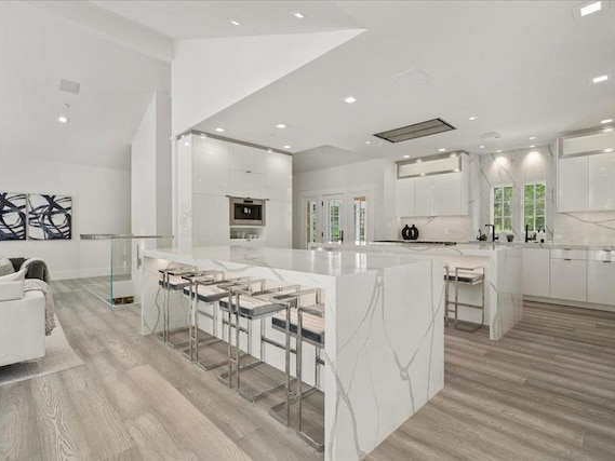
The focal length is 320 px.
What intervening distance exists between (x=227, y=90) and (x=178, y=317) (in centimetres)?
278

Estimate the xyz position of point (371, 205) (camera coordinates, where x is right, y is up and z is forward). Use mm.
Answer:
(1467, 574, 7430)

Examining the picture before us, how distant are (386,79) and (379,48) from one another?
0.56m

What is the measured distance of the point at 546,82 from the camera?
3.18m

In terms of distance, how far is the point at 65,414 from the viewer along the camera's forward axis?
79.4 inches

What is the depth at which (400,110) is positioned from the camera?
3.97 meters

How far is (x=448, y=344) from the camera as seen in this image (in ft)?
10.5

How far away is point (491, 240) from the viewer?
5.96 m

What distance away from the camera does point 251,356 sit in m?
2.89

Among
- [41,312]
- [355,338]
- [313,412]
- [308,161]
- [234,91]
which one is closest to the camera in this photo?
[355,338]

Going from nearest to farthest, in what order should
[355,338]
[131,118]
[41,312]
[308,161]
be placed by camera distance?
[355,338], [41,312], [131,118], [308,161]

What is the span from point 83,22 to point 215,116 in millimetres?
1961

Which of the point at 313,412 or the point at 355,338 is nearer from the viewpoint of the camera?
the point at 355,338

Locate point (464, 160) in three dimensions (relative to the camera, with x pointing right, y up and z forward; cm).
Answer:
(288, 130, 596)

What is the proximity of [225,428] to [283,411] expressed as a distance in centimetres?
38

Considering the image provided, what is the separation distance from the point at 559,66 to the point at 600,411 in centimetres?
276

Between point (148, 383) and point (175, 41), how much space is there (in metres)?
4.85

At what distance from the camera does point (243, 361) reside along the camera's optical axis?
9.25 ft

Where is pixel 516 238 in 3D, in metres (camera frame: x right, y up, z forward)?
(3.75, -0.13, 5.82)

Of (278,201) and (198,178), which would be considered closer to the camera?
(198,178)

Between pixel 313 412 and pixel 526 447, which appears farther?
pixel 313 412

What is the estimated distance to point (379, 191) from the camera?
726 cm

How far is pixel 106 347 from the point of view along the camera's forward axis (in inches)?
125
